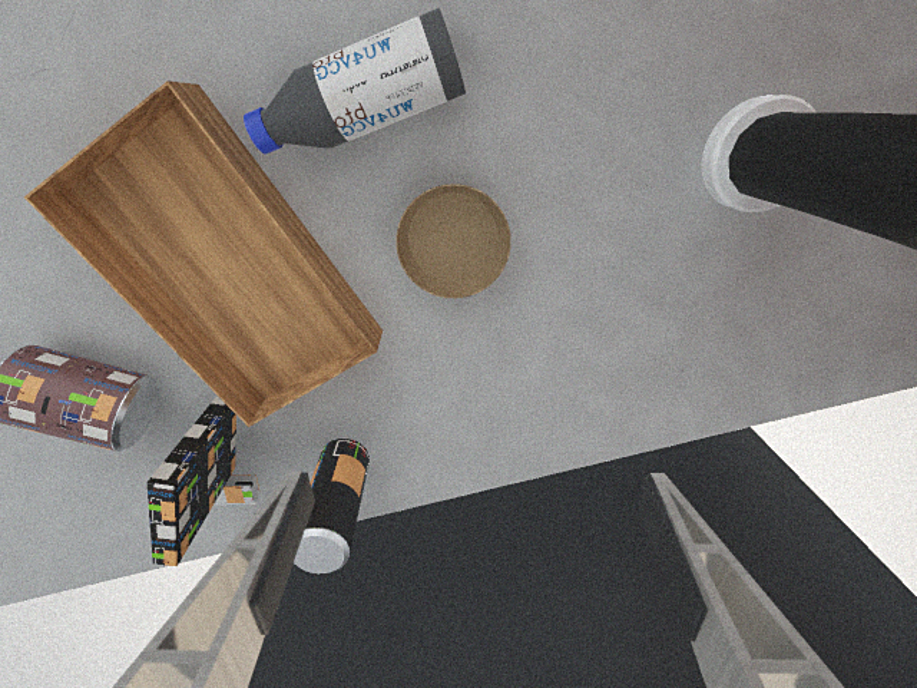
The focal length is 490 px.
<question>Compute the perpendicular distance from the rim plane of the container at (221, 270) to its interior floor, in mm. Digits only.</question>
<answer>46</answer>
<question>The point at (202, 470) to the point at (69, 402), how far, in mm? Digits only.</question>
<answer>124</answer>
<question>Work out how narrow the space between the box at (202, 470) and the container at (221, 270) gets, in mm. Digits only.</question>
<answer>23</answer>
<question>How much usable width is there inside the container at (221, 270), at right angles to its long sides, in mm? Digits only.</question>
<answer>144</answer>
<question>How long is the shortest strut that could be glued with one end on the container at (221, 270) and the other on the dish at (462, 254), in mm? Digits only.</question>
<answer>56</answer>
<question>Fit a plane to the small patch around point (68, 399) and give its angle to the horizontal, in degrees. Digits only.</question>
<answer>37</answer>
